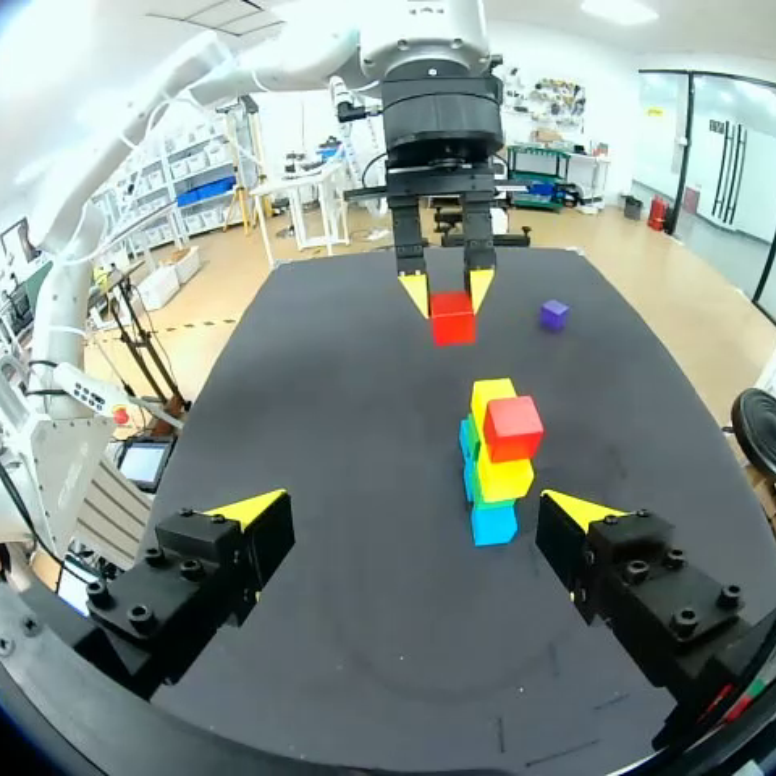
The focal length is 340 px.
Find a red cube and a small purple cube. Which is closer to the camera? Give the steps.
Red cube: pixel (511, 427), depth: about 19.9 cm
Small purple cube: pixel (555, 311), depth: about 45.9 cm
Compare the depths: 19.9 < 45.9
Closer to the camera: red cube
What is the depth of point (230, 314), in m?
2.033
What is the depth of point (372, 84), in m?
0.184
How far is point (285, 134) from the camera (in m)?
3.098
